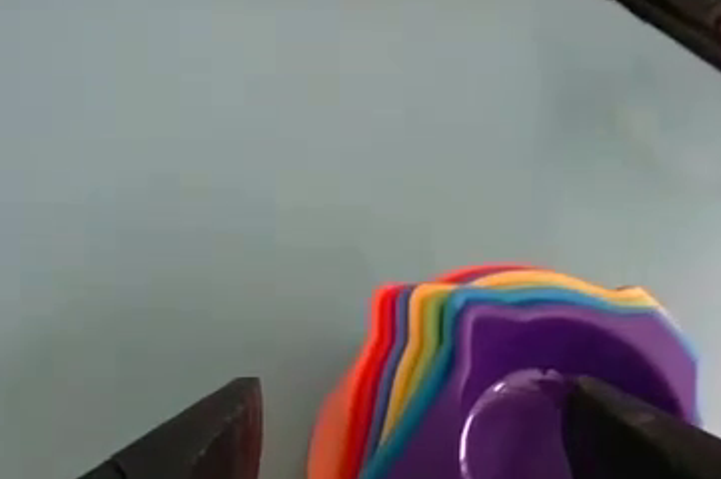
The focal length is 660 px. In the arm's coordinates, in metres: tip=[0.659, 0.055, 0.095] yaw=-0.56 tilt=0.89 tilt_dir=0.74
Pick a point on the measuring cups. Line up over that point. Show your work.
Measuring cups: pixel (502, 444)
Spot straight below the gripper: (429, 414)
Offset right in the image ≈ 0.015 m
Offset up in the image ≈ -0.002 m
Image right, in the arm's axes = (cos(yaw), sin(yaw)) = (cos(-0.56), sin(-0.56)) = (0.847, -0.531)
Image up, in the arm's axes = (-sin(yaw), cos(yaw)) = (0.531, 0.847)
Move = offset right × image right + offset up × image up = 0.015 × (0.847, -0.531) + (-0.002) × (0.531, 0.847) = (0.012, -0.010) m
New position = tip + move = (0.659, 0.055) + (0.012, -0.010) = (0.671, 0.045) m
Distance to move = √(0.012² + (-0.010)²) = 0.016 m
Lined up already (within 0.02 m)? 0.016 < 0.02, so yes
